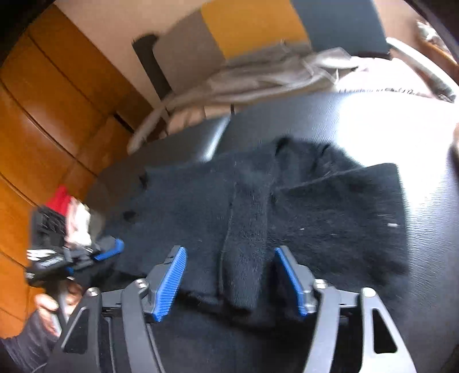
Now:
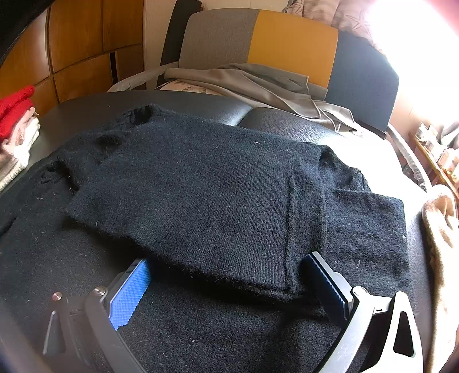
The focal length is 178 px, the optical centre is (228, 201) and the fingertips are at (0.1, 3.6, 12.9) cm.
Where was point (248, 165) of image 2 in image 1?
[201, 196]
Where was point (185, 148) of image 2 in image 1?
[166, 201]
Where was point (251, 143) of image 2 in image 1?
[208, 173]
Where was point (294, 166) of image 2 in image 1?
[238, 179]
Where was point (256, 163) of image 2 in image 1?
[207, 192]
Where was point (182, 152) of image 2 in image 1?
[165, 205]
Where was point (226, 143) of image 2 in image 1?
[190, 183]
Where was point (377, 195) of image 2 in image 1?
[346, 174]
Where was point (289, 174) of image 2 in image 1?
[233, 190]
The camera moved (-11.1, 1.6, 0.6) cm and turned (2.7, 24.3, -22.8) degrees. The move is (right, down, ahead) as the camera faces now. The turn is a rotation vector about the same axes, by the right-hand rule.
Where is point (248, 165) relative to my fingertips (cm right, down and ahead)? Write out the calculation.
Match in image 1: (201, 196)
Lens distortion: small
Corrected for the turn = (201, 196) rotated by (-2.7, -24.3, 22.8) degrees = (119, 176)
Disparity in x = 119 - 248 = -129 px
Pixels from centre = 119 - 228 = -109 px
Depth = (focal length * move right - pixels from centre * move ahead) / disparity = (178 * (-11.1) - (-109) * 0.6) / (-129) = (-1975.8 - (-65.4)) / (-129) = -1910.4 / (-129) = 14.8 cm
Right of the camera = (x - centre x) * depth / focal length = (248 - 228) * 14.8 / 178 = 1.7 cm
Down from the camera = (y - centre y) * depth / focal length = (165 - 201) * 14.8 / 178 = -3.0 cm
Offset = (right, down, depth) - fingertips = (1.7, -3.0, 14.8) - (0.1, 3.6, 12.9) = (1.6, -6.6, 1.9) cm
Is that point where the fingertips would close? no
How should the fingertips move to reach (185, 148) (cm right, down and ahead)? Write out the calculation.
Match in image 1: (166, 201)
Lens distortion: small
Corrected for the turn = (166, 201) rotated by (-2.7, -24.3, 22.8) degrees = (67, 162)
Disparity in x = 67 - 185 = -118 px
Pixels from centre = 67 - 228 = -161 px
Depth = (focal length * move right - pixels from centre * move ahead) / disparity = (178 * (-11.1) - (-161) * 0.6) / (-118) = (-1975.8 - (-96.6)) / (-118) = -1879.2 / (-118) = 15.9 cm
Right of the camera ≈ -4.1 cm
Down from the camera ≈ -5.0 cm
Offset = (right, down, depth) - fingertips = (-4.1, -5.0, 15.9) - (0.1, 3.6, 12.9) = (-4.2, -8.6, 3.0) cm
Is that point where the fingertips would close? no
